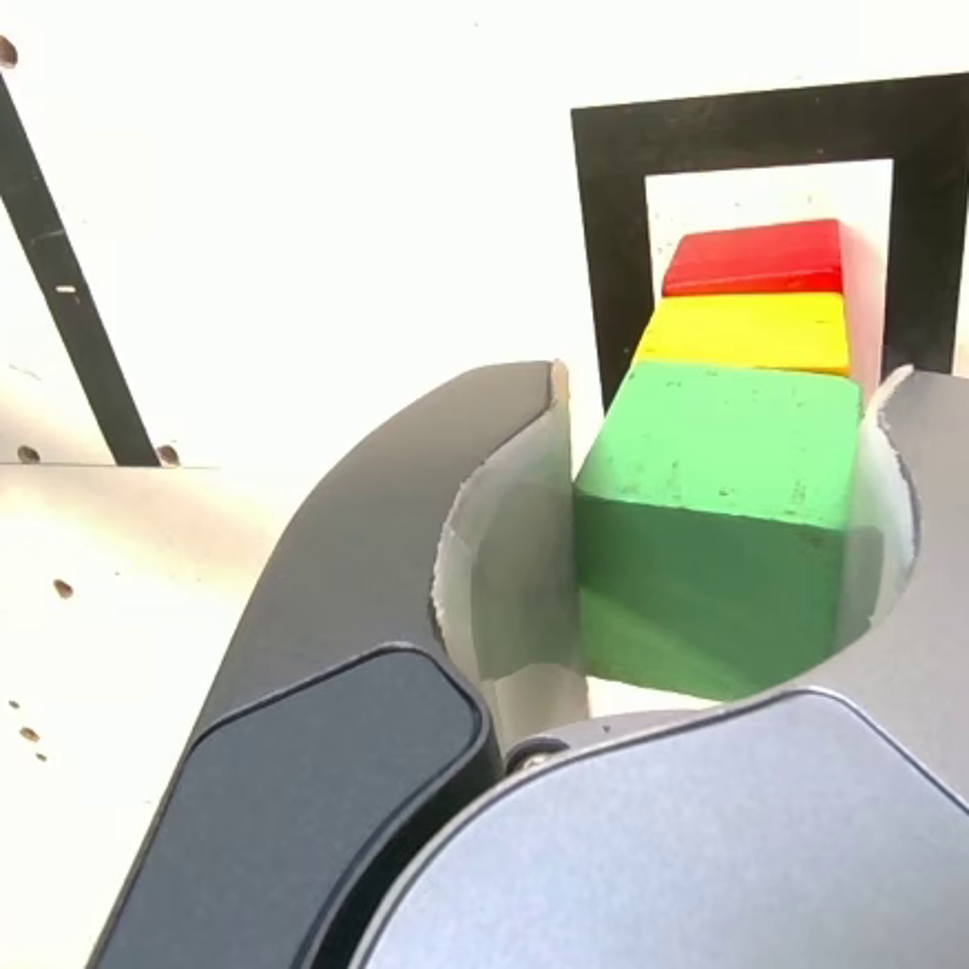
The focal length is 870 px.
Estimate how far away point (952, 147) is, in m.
0.21
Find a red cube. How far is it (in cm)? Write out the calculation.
Position in the image: (757, 257)
Opposite edges: (670, 259), (841, 256)
Apparent size = √((841 - 670)² + (259 - 256)²) = 171 px
Actual size ≈ 4.0 cm
Depth = focal length · actual size / apparent size = 870 · 4.0 / 171 = 20.4 cm
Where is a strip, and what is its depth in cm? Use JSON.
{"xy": [34, 228], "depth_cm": 27.9}
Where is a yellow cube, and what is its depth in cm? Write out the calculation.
Position in the image: (742, 332)
Opposite edges: (644, 334), (848, 334)
Apparent size = 848 - 644 = 204 px
Actual size ≈ 4.1 cm
Depth = focal length · actual size / apparent size = 870 · 4.1 / 204 = 17.5 cm
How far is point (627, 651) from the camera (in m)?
0.12
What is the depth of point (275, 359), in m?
0.28
